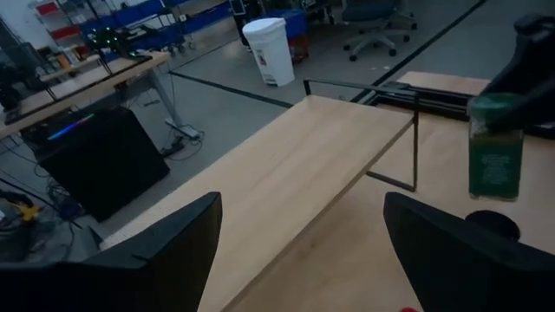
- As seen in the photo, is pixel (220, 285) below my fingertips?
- Yes.
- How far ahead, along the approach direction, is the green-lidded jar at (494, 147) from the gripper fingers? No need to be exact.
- 0.16 meters along the approach axis.
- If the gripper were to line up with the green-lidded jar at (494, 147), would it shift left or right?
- That's right.
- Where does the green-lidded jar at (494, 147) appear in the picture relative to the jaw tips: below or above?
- The green-lidded jar at (494, 147) appears above the jaw tips in the picture.
